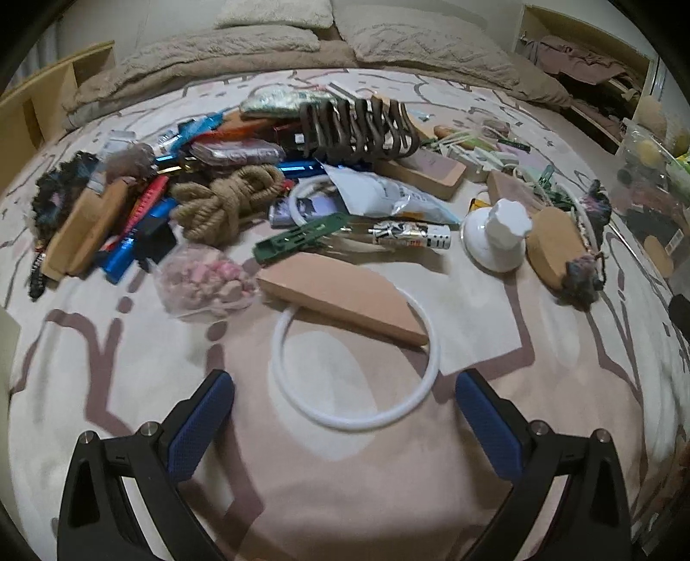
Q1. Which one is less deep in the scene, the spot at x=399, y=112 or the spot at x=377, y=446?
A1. the spot at x=377, y=446

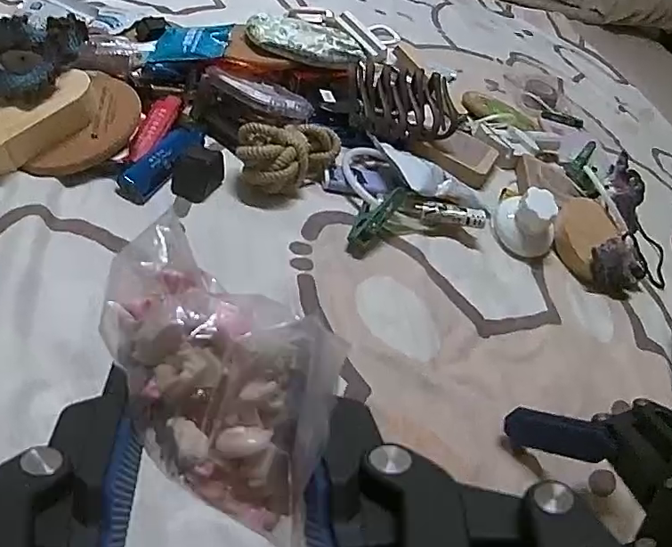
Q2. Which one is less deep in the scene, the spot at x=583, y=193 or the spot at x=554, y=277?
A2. the spot at x=554, y=277

